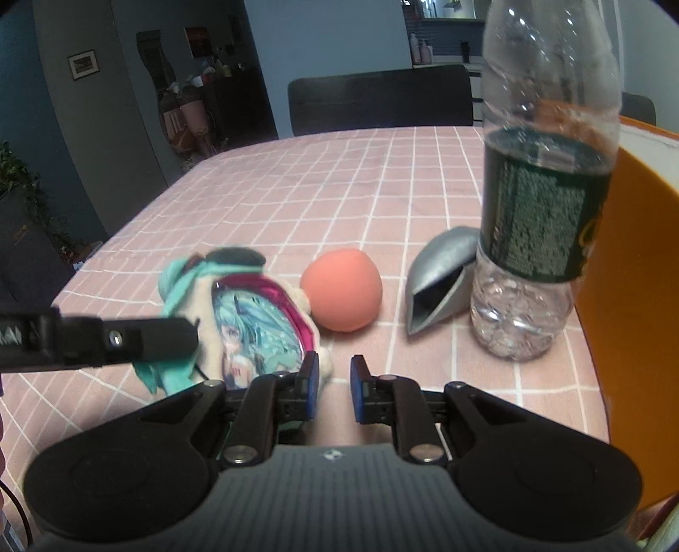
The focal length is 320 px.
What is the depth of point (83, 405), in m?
0.183
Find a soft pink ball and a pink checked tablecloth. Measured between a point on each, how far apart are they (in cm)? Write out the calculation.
Soft pink ball: pixel (341, 296), depth ≈ 17.7 cm
Pink checked tablecloth: pixel (339, 191), depth ≈ 36.3 cm
Difference in the image plane ≈ 11.8 cm
Depth difference = 36.3 − 17.7 = 18.6 cm
Distance = √(difference in the image plane² + depth difference²) = √(11.8² + 18.6²) = 22.0 cm
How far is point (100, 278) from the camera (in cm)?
33.5
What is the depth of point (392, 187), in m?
0.350
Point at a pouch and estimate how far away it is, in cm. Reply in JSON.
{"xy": [251, 327], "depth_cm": 14.8}
